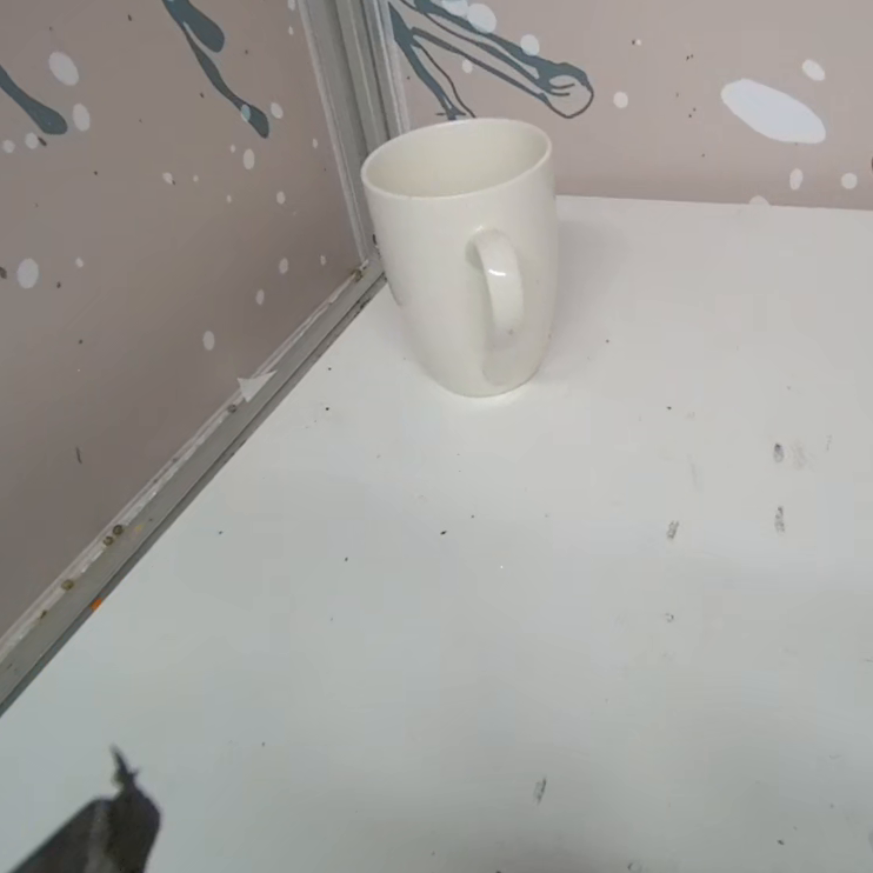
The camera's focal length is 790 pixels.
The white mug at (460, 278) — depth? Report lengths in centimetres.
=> 32.2
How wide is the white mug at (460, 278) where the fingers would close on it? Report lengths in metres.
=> 0.074
